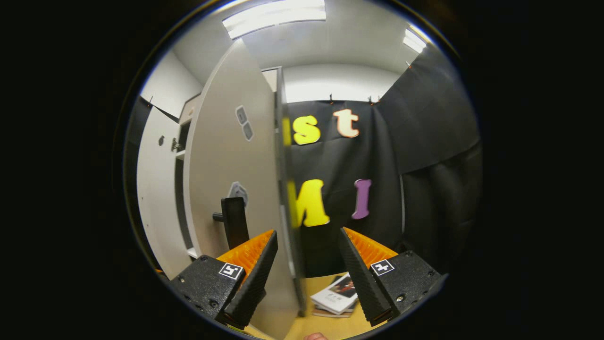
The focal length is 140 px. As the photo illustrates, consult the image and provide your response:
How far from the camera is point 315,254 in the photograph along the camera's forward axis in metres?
0.745

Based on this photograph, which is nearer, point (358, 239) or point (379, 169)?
point (358, 239)

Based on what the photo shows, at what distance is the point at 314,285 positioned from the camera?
0.540 meters

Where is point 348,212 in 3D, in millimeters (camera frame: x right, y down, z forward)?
(259, 201, 766)

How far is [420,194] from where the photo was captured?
604mm

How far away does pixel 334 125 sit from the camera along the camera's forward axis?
2.591 ft

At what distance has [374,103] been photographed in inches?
31.47

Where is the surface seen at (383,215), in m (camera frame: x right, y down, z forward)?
(0.510, 0.244, 0.765)

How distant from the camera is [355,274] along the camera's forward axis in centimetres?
8.0

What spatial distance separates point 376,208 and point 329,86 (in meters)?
1.035

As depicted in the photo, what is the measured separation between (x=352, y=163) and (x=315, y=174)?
0.230 meters

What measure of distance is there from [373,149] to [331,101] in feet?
1.501

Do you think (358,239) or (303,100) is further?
(303,100)

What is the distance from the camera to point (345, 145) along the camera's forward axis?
0.770 metres

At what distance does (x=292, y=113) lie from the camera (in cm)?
79.1

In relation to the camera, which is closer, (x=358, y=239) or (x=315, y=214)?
(x=358, y=239)

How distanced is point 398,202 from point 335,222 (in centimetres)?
45.0

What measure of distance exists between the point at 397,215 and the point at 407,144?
0.524 metres

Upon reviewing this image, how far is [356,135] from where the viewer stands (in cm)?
78.8

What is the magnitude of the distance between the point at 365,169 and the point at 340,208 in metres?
0.300

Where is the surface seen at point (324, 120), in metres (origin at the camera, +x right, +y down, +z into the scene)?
(0.135, -0.420, 0.792)
